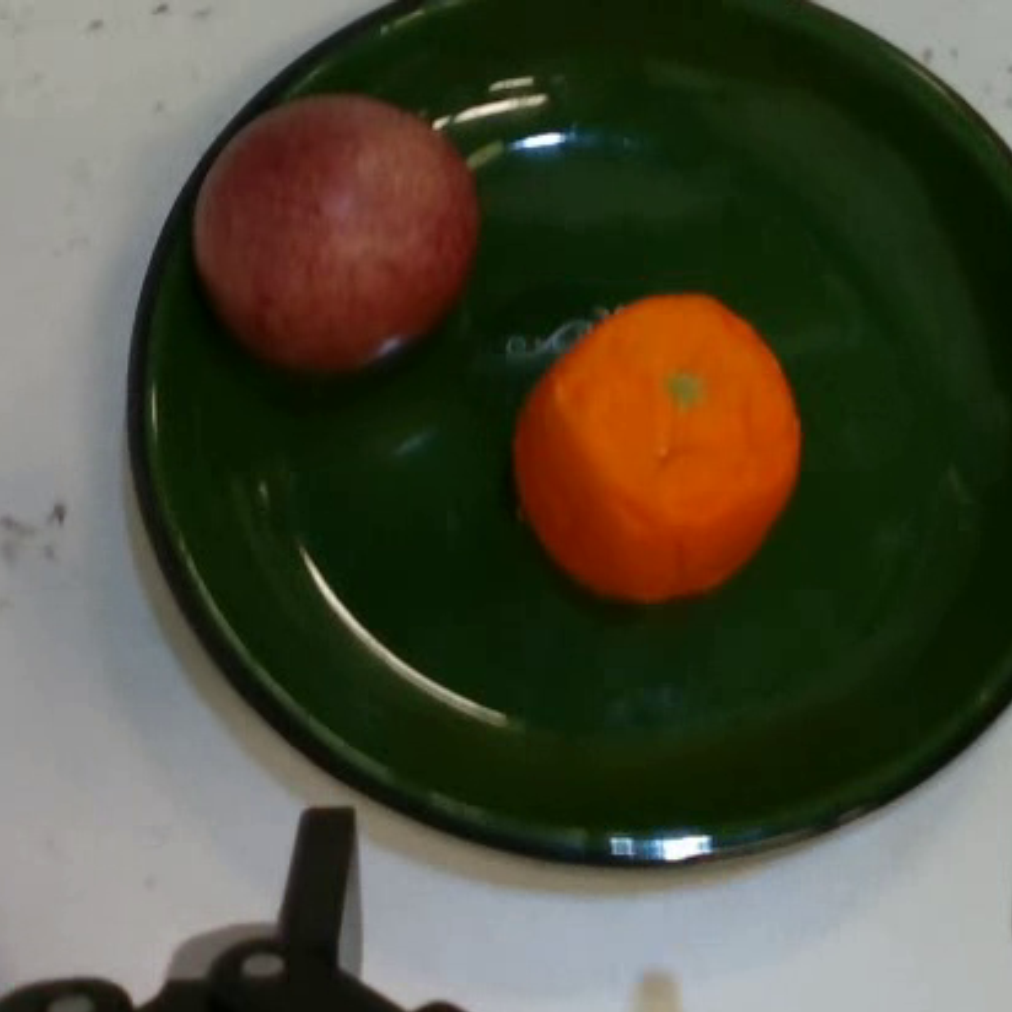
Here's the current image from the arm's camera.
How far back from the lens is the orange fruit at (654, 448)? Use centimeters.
Maybe 32.0 centimeters.
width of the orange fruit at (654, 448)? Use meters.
I'd say 0.069 meters.
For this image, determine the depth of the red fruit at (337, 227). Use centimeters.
Roughly 32.7 centimeters from the viewpoint.
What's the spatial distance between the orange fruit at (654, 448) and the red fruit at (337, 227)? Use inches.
They're about 3.3 inches apart.
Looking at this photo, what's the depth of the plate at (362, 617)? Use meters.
Close to 0.356 meters.
